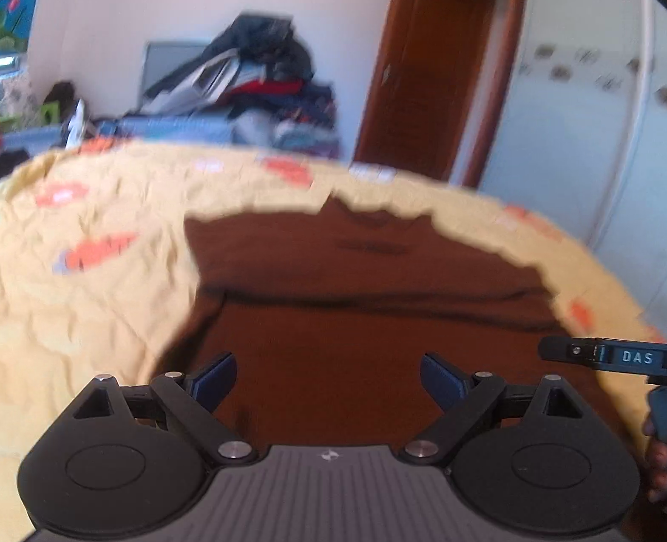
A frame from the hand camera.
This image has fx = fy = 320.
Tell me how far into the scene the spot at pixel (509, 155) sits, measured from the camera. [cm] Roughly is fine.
123
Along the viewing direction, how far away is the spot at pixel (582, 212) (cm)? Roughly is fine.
82
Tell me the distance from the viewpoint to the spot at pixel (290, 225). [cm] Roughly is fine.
35
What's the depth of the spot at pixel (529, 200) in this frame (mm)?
1110
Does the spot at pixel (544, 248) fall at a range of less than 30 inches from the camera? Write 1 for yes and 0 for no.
1
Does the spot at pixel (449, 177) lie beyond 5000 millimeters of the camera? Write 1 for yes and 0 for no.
0
